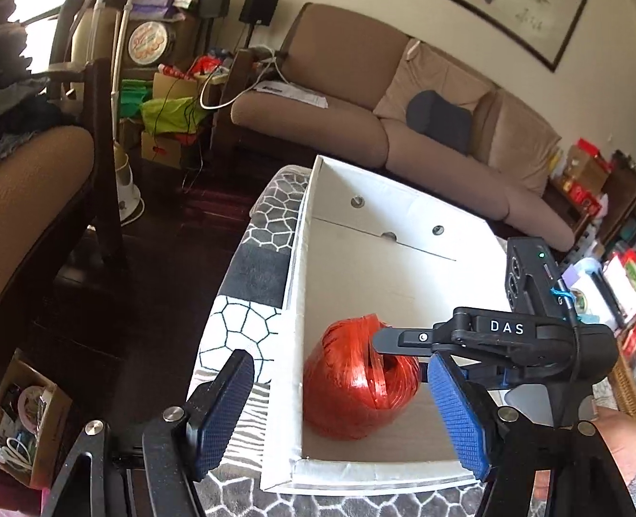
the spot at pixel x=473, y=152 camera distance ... 147.0 centimeters
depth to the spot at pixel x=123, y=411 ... 49.2 centimeters
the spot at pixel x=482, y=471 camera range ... 5.6 centimeters
